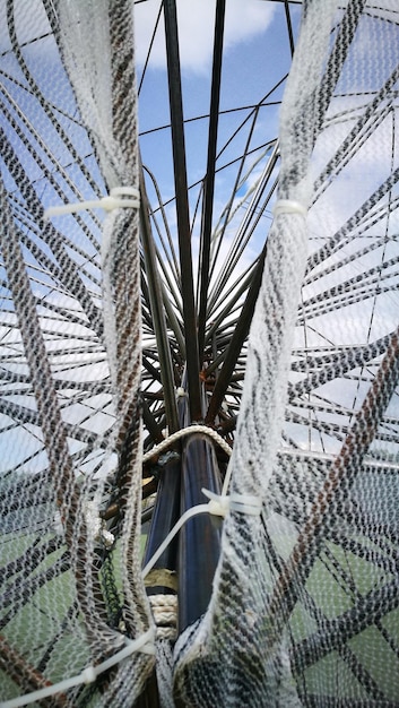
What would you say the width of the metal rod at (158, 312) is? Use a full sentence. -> Edge to edge, the metal rod at (158, 312) spans 1.7 centimetres.
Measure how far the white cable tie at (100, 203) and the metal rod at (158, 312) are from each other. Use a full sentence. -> The estimated distance from the metal rod at (158, 312) to the white cable tie at (100, 203) is 36.3 centimetres.
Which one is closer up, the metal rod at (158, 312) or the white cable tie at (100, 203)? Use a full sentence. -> Between the white cable tie at (100, 203) and the metal rod at (158, 312), the nearer to the camera turns out to be the white cable tie.
